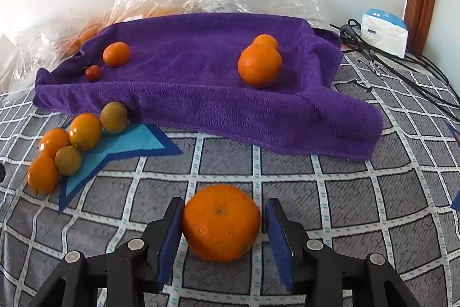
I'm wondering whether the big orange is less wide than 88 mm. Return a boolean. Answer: True
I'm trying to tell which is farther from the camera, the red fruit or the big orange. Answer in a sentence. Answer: Seen from the camera, of the red fruit and the big orange the further one is the red fruit.
